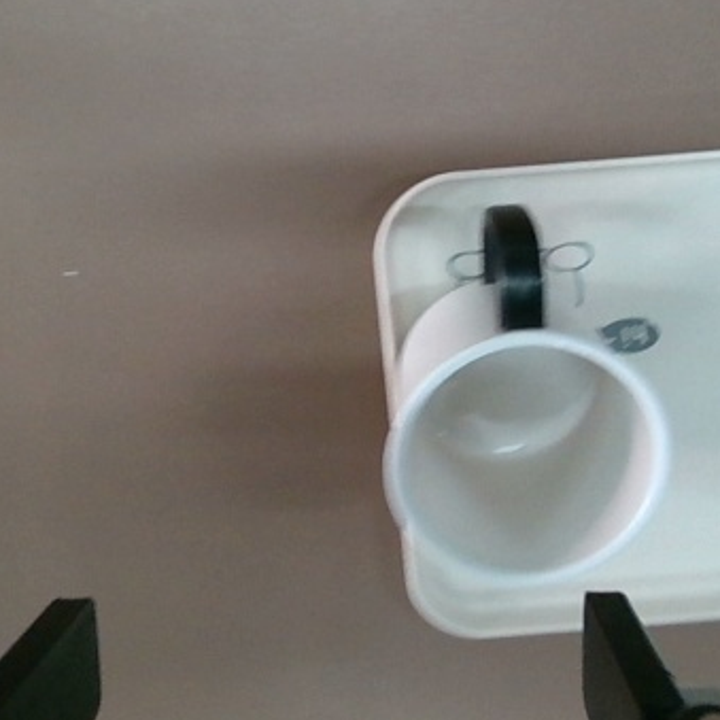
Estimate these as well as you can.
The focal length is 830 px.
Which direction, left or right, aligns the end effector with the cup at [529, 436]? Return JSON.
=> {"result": "right"}
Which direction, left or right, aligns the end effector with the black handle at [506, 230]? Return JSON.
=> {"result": "right"}
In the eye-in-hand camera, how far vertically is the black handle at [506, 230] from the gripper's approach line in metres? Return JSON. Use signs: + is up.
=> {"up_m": 0.076}
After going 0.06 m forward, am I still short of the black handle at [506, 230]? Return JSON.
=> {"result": true}
